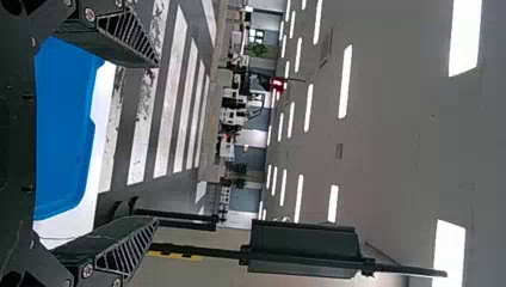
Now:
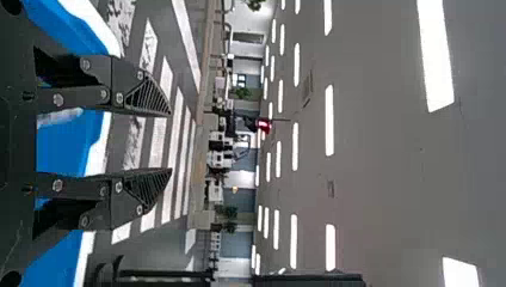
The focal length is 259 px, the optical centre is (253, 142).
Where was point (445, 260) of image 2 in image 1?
[439, 222]
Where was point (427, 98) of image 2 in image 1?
[449, 62]
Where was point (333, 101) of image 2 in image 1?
[351, 62]
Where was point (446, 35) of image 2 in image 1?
out of view
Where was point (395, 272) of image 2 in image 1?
[390, 231]
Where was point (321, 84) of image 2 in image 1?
[340, 44]
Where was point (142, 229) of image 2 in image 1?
[155, 175]
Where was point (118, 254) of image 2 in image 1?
[134, 195]
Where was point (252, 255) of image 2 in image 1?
[259, 210]
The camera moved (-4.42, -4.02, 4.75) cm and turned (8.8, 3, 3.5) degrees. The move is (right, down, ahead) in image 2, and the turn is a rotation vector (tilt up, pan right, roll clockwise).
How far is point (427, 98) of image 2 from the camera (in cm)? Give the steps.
Same point in image 1: (449, 62)
Lens distortion: small
With the camera's turn undone = (449, 62) rotated by (-8.8, -3, -3.5) degrees = (418, 96)
Parallax in x = 418 - 427 = -9 px, too small to triangulate
Depth by eye ≈ 225.2 cm
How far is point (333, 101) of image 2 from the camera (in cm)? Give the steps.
Same point in image 1: (351, 62)
Lens distortion: small
With the camera's turn undone = (351, 62) rotated by (-8.8, -3, -3.5) degrees = (329, 100)
Parallax in x = 329 - 333 = -4 px, too small to triangulate
Depth by eye ≈ 446.9 cm
